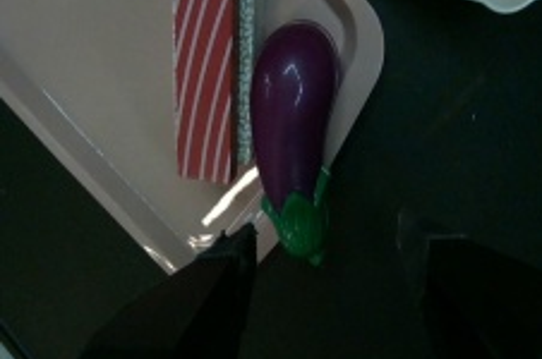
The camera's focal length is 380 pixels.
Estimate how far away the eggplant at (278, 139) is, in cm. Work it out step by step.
Actual span ≈ 3.1 cm
Opposite edges: (252, 137), (321, 143)
Span in pixels = √((321 - 252)² + (143 - 137)²) = 69 px
Distance from the camera = focal length · actual span / span in pixels = 380 · 3.1 / 69 = 17.1 cm
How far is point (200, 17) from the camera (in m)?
0.157
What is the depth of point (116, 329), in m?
0.079
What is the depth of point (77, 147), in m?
0.212
